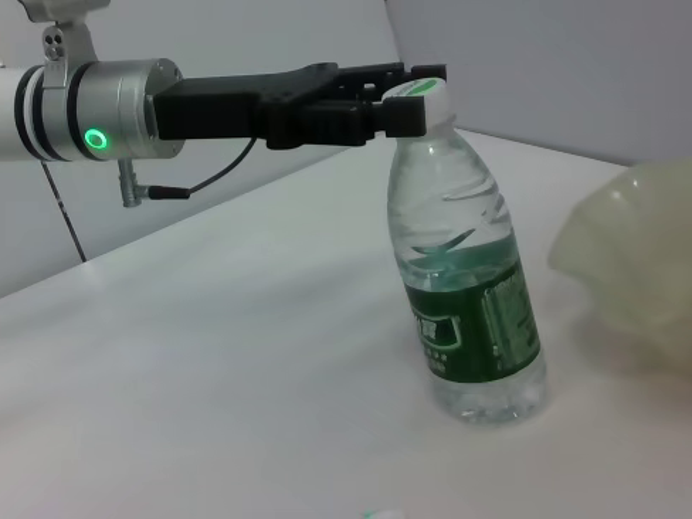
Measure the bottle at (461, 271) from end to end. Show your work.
Actual size ≈ 18.1 cm
Edge pixels: (414, 83), (499, 421)
Size in the image = √((499 − 414)² + (421 − 83)²) = 349 px
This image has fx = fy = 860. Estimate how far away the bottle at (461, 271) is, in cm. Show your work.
Distance from the camera = focal length × actual size ÷ size in the image = 860 × 18.1 ÷ 349 = 44.6 cm
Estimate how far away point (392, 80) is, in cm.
44.1
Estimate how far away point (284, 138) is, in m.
0.423
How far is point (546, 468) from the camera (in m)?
0.411
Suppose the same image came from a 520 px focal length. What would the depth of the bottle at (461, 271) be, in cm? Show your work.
Distance from the camera = focal length × actual size ÷ size in the image = 520 × 18.1 ÷ 349 = 27.0 cm
